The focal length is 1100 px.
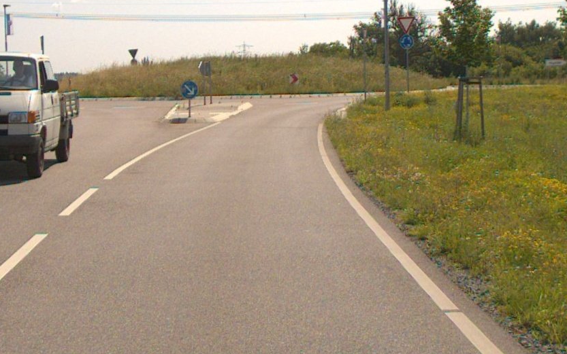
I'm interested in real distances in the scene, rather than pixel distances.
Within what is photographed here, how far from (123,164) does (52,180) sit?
2.59m

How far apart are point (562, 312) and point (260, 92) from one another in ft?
165

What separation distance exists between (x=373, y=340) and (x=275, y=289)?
1.65m

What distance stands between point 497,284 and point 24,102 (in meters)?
10.8

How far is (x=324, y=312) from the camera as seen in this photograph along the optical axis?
745cm

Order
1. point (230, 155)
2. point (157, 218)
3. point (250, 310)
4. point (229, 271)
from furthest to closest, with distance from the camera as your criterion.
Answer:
point (230, 155) > point (157, 218) > point (229, 271) > point (250, 310)

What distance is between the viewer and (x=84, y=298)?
25.3ft

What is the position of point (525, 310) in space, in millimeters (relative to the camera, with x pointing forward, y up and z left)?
(7340, -828, -1583)

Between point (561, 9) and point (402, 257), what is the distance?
329 inches

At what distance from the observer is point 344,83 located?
197 ft

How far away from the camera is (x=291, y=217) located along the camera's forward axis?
12238mm

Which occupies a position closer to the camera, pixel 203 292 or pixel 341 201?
pixel 203 292

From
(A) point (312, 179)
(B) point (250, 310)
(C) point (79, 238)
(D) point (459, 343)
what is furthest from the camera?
(A) point (312, 179)

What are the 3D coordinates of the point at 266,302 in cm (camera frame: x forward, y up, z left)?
(761, -81, 12)

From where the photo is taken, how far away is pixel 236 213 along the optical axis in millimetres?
12536

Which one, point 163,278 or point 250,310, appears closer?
point 250,310

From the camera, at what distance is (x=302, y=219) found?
11.9 meters

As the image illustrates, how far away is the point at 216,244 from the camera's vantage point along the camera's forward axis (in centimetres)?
1016

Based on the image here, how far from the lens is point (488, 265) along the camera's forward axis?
357 inches

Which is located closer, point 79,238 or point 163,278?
point 163,278

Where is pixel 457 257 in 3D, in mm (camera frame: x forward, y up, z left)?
(9554, -655, -1487)

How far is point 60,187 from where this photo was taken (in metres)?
15.3

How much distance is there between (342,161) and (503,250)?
11754mm
